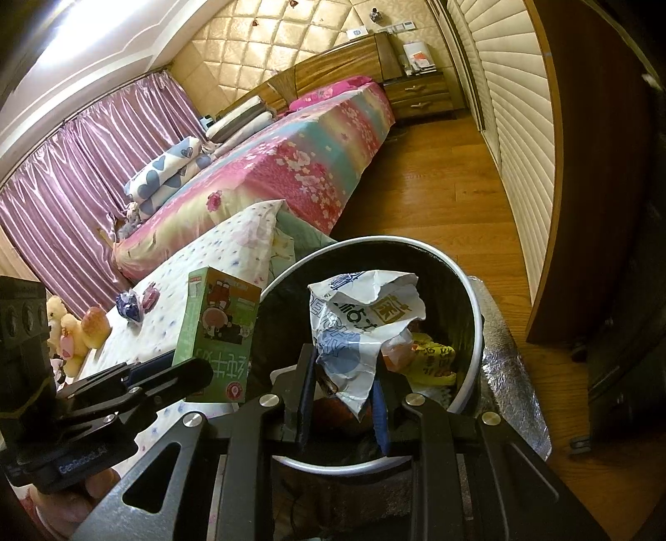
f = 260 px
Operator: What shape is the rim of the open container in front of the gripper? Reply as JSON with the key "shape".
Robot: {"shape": "round"}
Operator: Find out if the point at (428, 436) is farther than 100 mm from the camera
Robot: No.
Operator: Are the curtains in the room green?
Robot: No, the curtains are purple.
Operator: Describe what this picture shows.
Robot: A black gripper holds a crumpled wrapper over a round bin in a bedroom with a colorful bed, purple curtains and a wooden floor.
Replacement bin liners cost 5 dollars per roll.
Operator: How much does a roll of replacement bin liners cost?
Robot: A roll of replacement bin liners costs 5 dollars.
